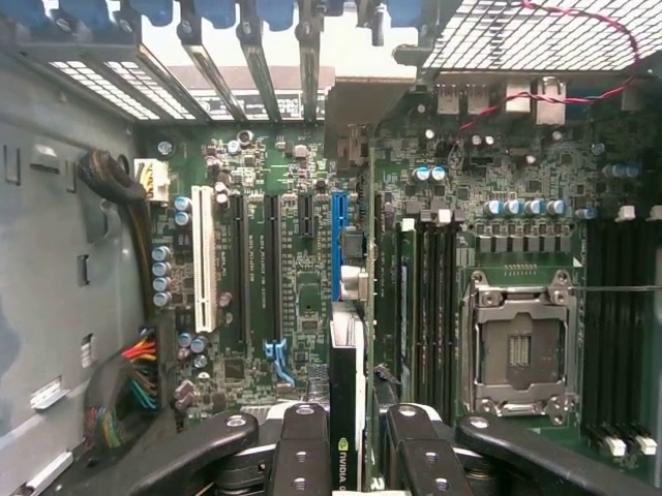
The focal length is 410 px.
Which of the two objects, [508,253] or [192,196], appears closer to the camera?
[192,196]

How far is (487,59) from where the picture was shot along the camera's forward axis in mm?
201

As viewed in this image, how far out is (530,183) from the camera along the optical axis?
256 millimetres

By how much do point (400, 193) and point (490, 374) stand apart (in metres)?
0.129

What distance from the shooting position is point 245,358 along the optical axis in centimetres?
25.5

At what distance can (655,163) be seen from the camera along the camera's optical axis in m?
0.257

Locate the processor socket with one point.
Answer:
(520, 345)

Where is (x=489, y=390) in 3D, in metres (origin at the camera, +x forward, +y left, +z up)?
(0.259, -0.102, -0.088)

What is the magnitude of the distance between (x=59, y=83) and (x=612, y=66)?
26.8 centimetres

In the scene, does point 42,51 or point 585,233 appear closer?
point 42,51

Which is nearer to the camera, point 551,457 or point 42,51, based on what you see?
point 551,457

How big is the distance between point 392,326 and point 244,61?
17.1 cm

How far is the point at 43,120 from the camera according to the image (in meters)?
0.162

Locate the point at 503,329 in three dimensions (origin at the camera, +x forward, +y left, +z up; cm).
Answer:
(25.9, -11.0, -4.9)

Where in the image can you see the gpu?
[344,398]

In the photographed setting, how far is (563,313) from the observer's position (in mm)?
257

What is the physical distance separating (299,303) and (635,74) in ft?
0.752

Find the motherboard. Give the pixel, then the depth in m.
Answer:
[279, 300], 0.248 m

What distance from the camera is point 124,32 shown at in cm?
13.7

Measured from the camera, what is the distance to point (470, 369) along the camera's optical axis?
10.00 inches
